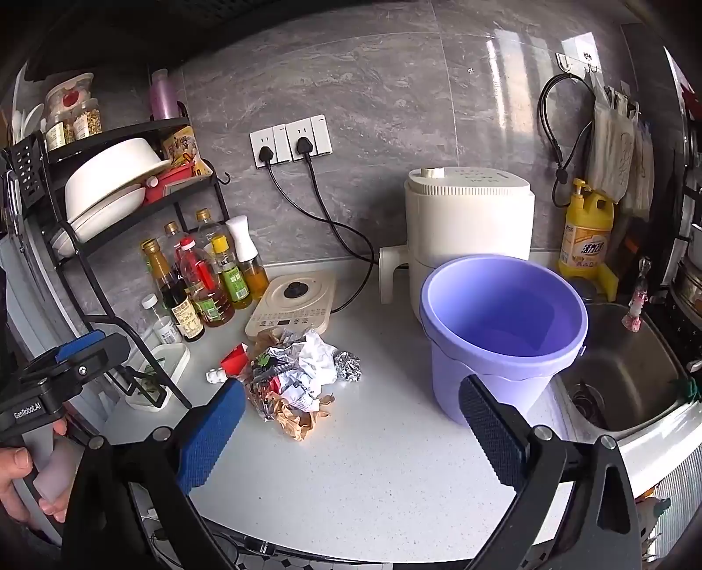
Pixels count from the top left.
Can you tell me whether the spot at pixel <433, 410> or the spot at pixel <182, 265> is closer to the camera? Closer: the spot at pixel <433, 410>
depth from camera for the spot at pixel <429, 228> Somewhere near 13.6 inches.
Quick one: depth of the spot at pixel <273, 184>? Roughly 21.6 inches from the viewpoint.
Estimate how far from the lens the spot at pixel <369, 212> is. That's 22.2 inches.
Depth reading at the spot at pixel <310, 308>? It's 20.8 inches away.
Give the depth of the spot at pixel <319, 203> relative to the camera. Its depth is about 22.3 inches.
